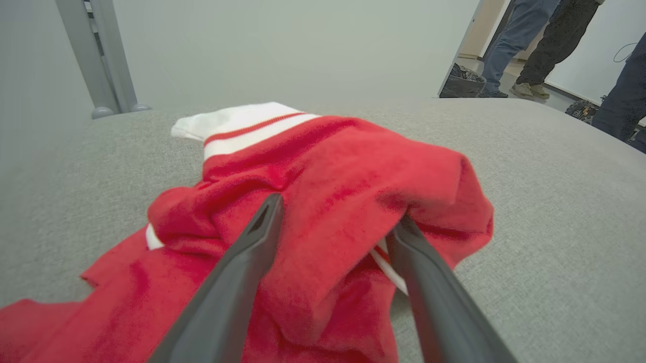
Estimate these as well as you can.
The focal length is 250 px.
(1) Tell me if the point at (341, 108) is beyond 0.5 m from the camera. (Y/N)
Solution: N
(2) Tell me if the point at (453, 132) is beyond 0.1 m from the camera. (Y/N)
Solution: Y
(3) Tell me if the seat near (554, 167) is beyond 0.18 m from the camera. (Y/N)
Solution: Y
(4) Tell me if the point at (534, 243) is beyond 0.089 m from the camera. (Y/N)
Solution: Y
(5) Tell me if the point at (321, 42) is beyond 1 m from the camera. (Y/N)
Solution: N
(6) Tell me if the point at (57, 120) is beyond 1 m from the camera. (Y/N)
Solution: N
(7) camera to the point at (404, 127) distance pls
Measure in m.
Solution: 0.31
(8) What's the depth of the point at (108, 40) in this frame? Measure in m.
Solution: 0.42
